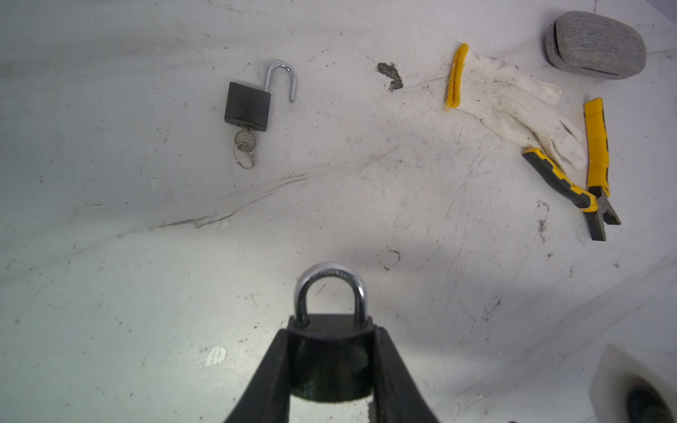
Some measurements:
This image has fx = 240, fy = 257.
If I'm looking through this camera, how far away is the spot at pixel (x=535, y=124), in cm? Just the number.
26.9
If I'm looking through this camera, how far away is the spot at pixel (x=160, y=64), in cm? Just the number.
18.0
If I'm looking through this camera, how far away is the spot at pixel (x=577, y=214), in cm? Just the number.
31.1
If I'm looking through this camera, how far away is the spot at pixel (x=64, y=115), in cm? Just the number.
16.2
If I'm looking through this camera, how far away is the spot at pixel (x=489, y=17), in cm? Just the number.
27.9
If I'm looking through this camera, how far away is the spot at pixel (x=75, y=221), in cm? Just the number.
16.1
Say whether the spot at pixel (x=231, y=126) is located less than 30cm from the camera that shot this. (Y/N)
Y
